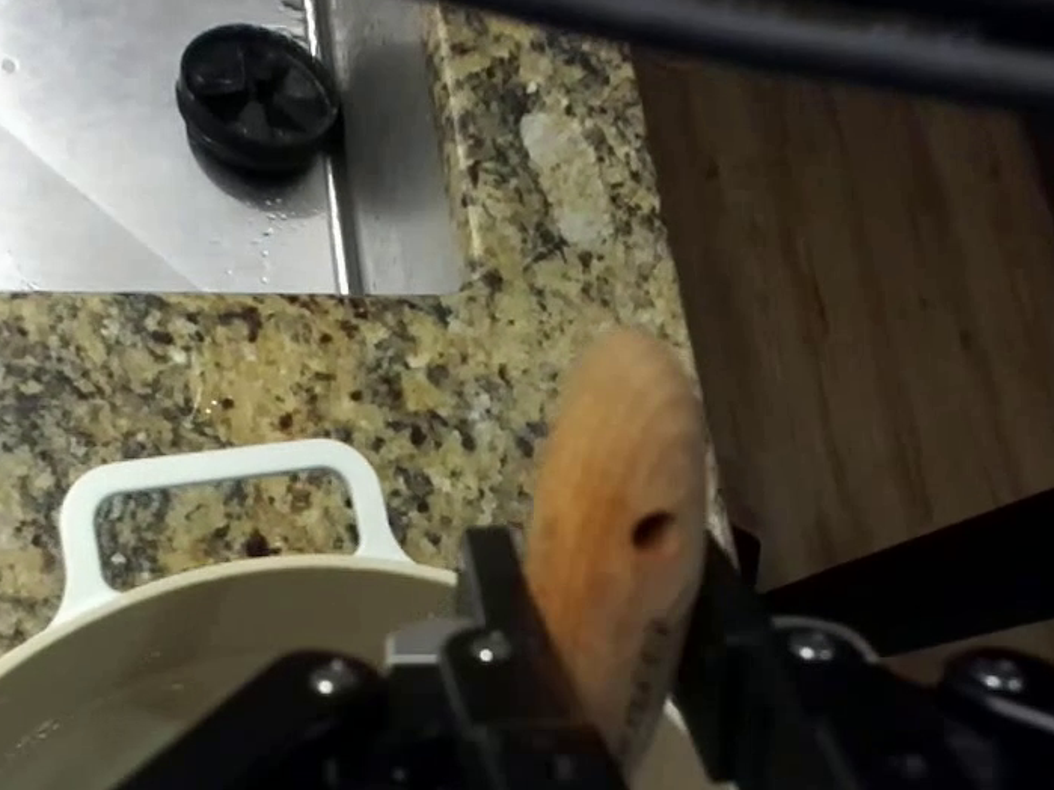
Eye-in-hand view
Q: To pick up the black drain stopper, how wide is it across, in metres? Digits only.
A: 0.086
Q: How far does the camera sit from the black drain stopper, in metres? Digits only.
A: 0.582
